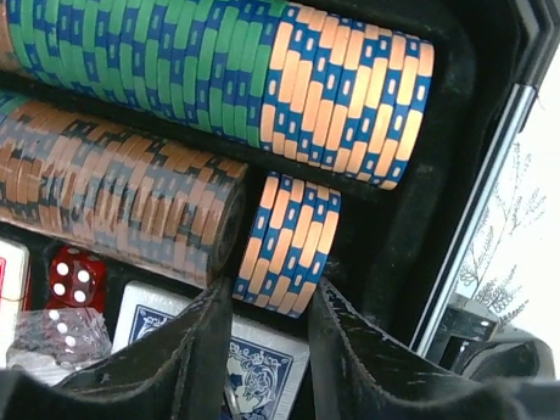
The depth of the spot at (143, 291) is fifteen centimetres.
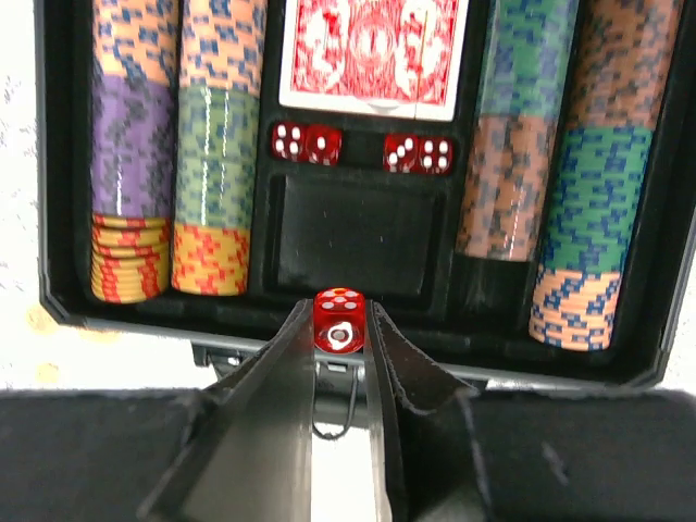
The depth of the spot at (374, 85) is twenty-one centimetres.
